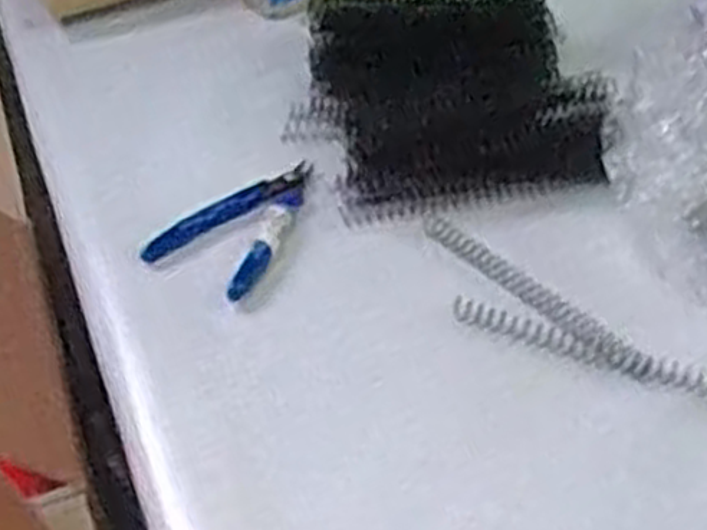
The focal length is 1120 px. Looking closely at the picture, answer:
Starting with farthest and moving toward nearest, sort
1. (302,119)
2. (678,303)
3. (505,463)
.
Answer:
1. (302,119)
2. (678,303)
3. (505,463)

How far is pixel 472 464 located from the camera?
1.643 ft

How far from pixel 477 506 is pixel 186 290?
0.697 feet

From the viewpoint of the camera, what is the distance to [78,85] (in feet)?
2.672

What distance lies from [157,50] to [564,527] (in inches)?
20.03

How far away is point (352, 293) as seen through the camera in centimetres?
59.7

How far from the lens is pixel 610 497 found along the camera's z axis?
47.7 cm

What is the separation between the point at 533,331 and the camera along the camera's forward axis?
55.9 cm

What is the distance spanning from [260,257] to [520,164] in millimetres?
161

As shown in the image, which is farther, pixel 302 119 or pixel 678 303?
pixel 302 119

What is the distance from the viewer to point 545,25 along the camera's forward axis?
2.458 ft

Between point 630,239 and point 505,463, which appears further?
point 630,239

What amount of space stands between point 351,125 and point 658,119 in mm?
193

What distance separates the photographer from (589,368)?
0.537 meters

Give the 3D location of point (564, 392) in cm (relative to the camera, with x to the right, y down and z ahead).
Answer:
(9.9, 6.0, 52.6)

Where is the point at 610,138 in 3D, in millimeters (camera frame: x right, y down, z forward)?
(138, -68, 598)

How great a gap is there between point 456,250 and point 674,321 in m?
0.125

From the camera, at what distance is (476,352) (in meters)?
0.555

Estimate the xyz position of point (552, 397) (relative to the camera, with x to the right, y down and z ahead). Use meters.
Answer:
(0.094, 0.062, 0.526)

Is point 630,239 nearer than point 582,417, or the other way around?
point 582,417

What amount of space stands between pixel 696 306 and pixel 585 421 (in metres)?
0.098

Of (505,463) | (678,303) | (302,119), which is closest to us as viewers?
(505,463)

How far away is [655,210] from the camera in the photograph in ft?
1.914
